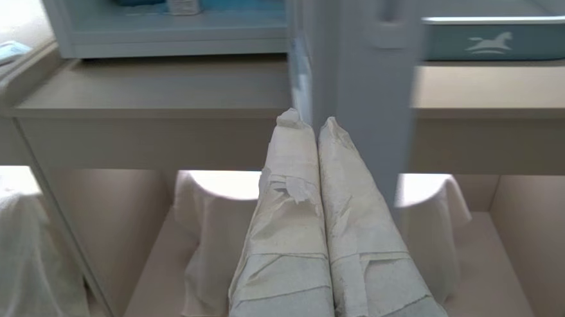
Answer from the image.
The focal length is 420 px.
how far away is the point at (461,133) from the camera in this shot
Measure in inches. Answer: 20.1
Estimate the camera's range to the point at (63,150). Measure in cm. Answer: 58.5
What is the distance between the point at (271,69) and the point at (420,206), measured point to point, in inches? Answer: 14.0
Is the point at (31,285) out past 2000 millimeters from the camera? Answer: no
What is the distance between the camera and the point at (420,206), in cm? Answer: 72.5
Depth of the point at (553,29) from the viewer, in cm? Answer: 55.8
